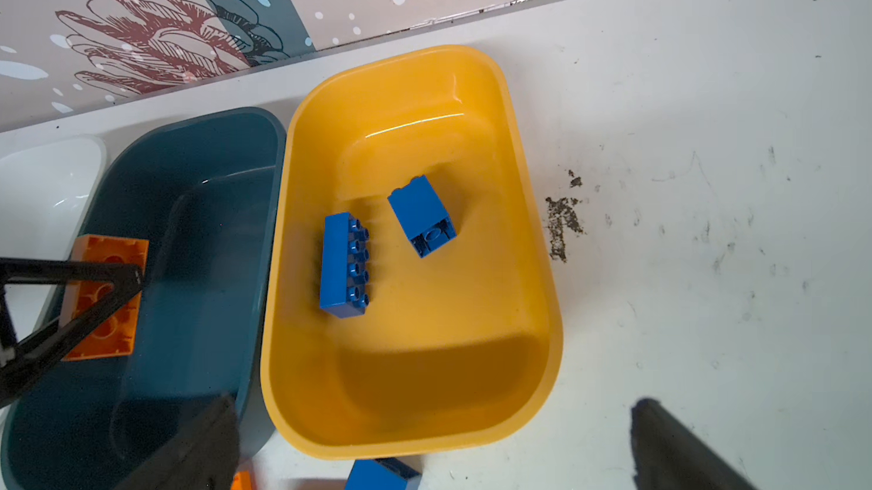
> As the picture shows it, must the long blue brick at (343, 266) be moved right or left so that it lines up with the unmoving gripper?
right
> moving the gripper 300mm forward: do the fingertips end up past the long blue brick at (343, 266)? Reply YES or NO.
YES
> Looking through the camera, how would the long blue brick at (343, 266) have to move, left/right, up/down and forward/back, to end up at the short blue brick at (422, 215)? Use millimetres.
54 to the right, 33 up, 1 forward
